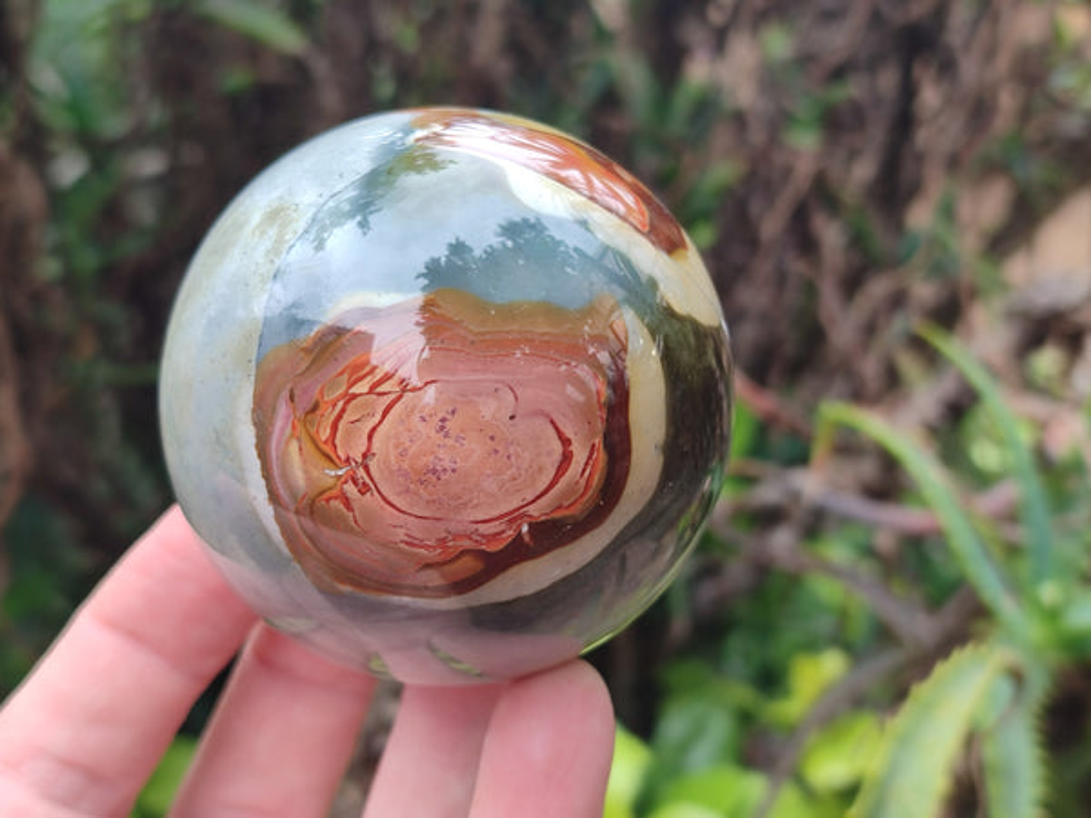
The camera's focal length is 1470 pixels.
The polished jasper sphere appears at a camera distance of 6.5 in.
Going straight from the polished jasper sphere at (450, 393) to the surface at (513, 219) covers 0.9 in.
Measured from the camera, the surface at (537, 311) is 6.6 in away.
